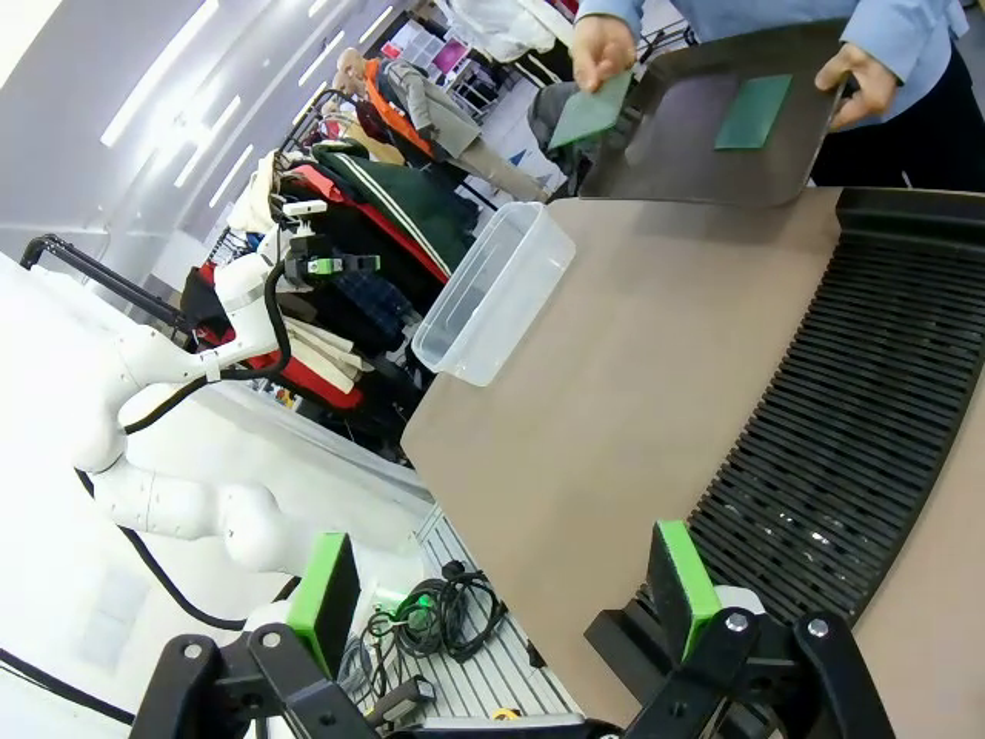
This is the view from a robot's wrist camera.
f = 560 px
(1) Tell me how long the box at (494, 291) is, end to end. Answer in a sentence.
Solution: My estimate is 29.7 centimeters.
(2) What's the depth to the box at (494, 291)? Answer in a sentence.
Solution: The camera is 85.1 centimeters from the box at (494, 291).
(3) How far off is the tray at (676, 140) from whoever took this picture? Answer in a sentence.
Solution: I'd estimate 66.3 centimeters.
